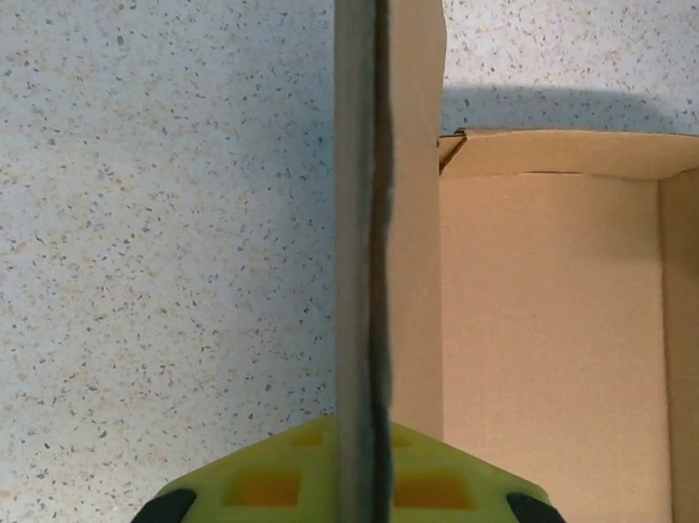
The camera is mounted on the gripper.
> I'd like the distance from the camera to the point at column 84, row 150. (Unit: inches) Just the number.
10
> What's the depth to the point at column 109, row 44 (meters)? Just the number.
0.26
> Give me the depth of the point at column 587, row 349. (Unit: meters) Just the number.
0.30
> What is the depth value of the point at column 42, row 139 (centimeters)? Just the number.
25
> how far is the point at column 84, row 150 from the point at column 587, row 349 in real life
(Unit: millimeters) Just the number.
327
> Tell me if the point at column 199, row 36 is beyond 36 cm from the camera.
no
